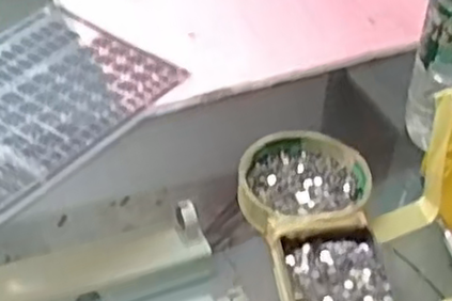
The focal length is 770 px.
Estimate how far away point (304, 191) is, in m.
0.49
